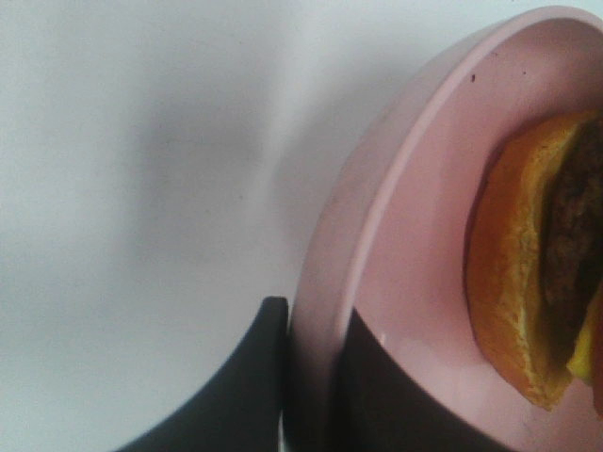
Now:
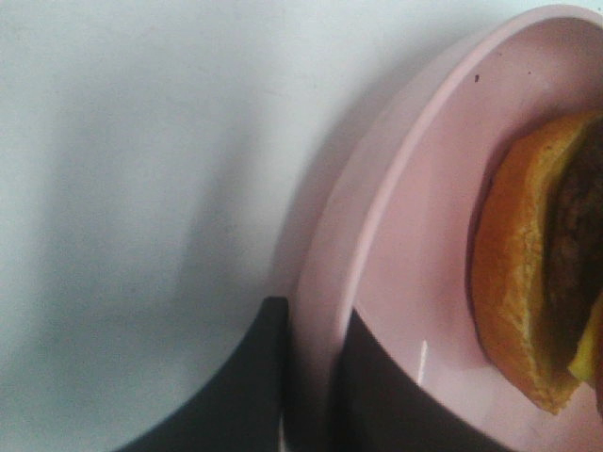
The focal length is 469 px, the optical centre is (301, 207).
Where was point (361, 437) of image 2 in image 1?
on the gripper
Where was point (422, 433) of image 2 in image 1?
on the gripper
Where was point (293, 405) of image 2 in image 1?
on the gripper
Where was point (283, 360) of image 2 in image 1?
on the gripper
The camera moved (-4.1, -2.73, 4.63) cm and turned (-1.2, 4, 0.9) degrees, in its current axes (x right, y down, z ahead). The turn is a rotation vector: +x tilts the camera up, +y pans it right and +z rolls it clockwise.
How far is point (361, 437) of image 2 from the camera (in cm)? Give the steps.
In image 1: it moves with the camera, so can't triangulate
Depth ≈ 6.3 cm
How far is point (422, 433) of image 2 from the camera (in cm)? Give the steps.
In image 1: it moves with the camera, so can't triangulate
Depth ≈ 6.4 cm
